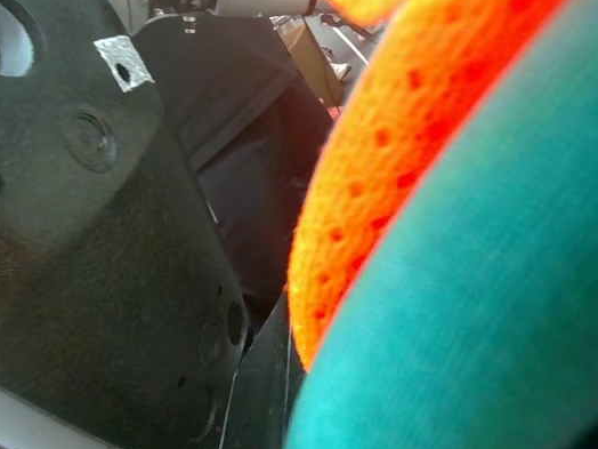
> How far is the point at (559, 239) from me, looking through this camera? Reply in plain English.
In this image, the depth of the point at (559, 239) is roughly 4.7 cm.
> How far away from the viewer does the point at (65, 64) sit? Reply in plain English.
Measured from the camera, the point at (65, 64) is 17.7 cm away.
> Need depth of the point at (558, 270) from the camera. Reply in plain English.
The camera is separated from the point at (558, 270) by 4.7 cm.
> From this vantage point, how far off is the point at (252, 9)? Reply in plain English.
By my estimate, the point at (252, 9) is 32.0 cm from the camera.
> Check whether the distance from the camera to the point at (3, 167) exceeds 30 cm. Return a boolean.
False
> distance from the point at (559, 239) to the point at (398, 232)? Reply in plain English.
The distance separating the point at (559, 239) and the point at (398, 232) is roughly 1.8 cm.
